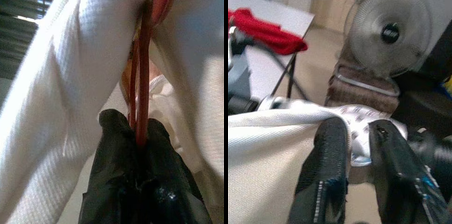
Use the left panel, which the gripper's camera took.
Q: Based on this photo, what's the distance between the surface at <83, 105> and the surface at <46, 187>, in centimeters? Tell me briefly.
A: The Euclidean distance from the surface at <83, 105> to the surface at <46, 187> measures 2.9 centimeters.
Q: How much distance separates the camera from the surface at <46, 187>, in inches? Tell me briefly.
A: The surface at <46, 187> lies at roughly 2.5 inches from the camera.
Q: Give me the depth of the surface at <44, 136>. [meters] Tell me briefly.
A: The camera sees the surface at <44, 136> at a depth of 0.064 meters.
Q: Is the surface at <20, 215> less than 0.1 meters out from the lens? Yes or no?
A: Yes
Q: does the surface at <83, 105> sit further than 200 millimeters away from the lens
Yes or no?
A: No
